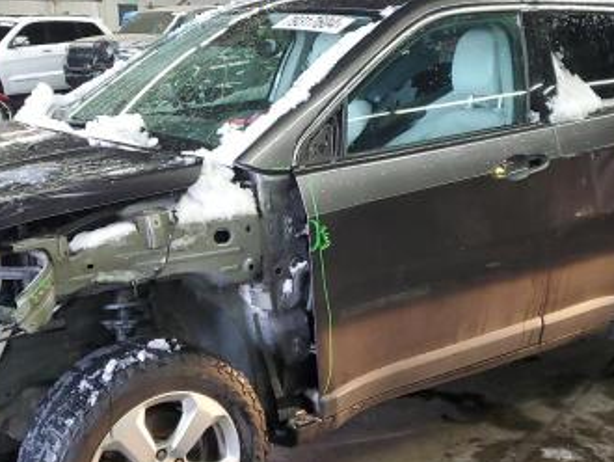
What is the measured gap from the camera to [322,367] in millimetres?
2803

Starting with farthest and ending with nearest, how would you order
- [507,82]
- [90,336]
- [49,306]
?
[507,82] → [90,336] → [49,306]

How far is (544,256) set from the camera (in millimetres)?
3343

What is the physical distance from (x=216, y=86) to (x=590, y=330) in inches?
71.5

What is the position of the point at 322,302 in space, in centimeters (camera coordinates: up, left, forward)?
(-22, -5, 275)

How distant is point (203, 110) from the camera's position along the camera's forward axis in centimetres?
327

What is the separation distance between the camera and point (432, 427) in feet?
12.4

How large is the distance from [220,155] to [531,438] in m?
1.90

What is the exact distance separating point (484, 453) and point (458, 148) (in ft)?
4.21

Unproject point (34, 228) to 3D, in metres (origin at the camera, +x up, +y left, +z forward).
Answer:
(0.01, 0.75, 2.41)

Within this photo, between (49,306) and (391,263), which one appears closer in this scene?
(49,306)

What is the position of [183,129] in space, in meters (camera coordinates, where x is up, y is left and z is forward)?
(0.36, 0.44, 3.12)

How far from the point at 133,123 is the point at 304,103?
0.70 meters

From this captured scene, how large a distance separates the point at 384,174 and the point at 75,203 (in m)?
1.01

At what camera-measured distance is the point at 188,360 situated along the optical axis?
2.55 m

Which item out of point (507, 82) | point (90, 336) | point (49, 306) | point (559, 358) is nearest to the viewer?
point (49, 306)

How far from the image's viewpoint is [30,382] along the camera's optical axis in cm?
264

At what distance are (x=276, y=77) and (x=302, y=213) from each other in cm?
91

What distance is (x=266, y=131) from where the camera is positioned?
2.73m

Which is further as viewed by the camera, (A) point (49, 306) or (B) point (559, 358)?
(B) point (559, 358)

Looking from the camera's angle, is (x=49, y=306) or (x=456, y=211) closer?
(x=49, y=306)

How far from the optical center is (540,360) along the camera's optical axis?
457 centimetres

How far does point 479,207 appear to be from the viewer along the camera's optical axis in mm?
3104
